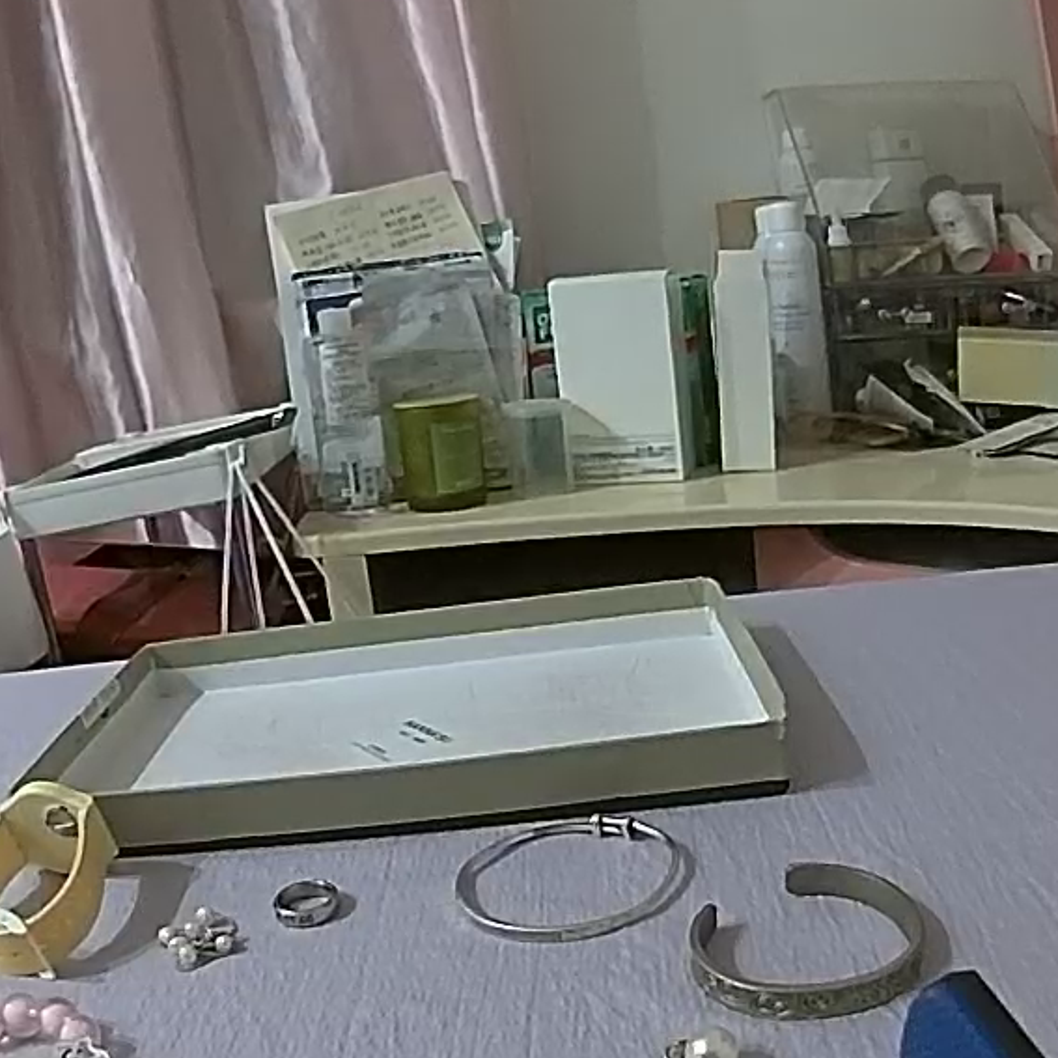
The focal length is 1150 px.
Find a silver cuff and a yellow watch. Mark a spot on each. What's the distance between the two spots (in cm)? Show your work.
Silver cuff: pixel (599, 827), depth ~ 39.6 cm
Yellow watch: pixel (51, 827), depth ~ 41.0 cm
Gap across the image ~ 20.0 cm
Depth gap = 41.0 - 39.6 = 1.4 cm
Distance = sqrt(gap across the image**2 + depth gap**2) = sqrt(20.0**2 + 1.4**2) = 20.0 cm
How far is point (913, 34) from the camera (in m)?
1.15
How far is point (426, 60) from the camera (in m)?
1.17
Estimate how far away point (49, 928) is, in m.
0.35
